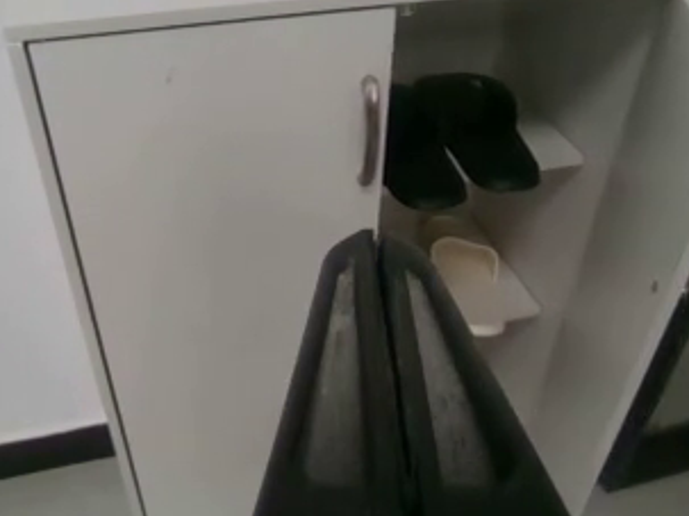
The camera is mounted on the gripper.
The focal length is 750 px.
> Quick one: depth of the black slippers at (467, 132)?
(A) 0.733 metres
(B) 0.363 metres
(A) 0.733 metres
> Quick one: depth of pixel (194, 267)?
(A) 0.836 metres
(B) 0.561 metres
(B) 0.561 metres
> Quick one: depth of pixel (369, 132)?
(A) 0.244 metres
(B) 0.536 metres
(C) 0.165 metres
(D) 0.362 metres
(B) 0.536 metres
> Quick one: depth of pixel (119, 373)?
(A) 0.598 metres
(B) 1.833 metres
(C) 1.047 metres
(A) 0.598 metres
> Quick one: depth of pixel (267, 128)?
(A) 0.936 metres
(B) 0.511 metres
(B) 0.511 metres
